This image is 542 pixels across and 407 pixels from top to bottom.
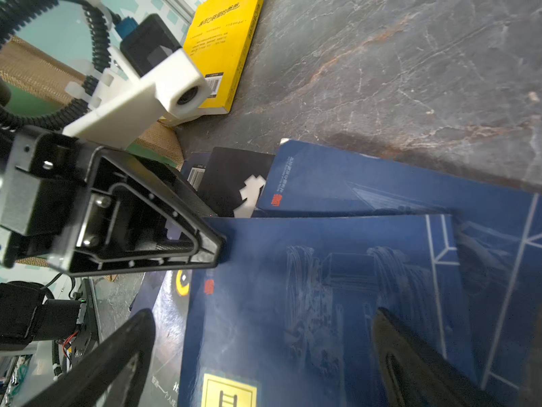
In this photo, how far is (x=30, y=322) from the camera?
362 mm

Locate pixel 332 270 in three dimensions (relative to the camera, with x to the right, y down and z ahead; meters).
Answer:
(0.029, 0.029, 0.110)

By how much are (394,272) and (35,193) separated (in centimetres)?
17.0

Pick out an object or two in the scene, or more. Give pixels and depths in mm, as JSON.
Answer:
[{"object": "yellow book", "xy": [223, 46], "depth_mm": 329}]

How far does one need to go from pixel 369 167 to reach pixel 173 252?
0.386ft

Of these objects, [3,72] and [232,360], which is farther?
[3,72]

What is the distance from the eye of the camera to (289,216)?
13.4 centimetres

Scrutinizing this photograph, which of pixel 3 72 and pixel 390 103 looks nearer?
pixel 390 103

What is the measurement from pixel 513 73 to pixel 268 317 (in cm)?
17.3

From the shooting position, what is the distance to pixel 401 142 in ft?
0.481

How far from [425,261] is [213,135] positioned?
0.955 feet

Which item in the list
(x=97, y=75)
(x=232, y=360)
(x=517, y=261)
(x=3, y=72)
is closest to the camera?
(x=517, y=261)

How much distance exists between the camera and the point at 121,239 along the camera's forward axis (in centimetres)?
13.7

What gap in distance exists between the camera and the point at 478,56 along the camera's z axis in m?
0.133

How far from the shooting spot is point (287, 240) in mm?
123

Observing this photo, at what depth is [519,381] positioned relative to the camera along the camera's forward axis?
86 millimetres

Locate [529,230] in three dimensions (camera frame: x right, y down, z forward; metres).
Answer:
(0.102, 0.010, 0.093)

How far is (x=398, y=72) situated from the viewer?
0.162m
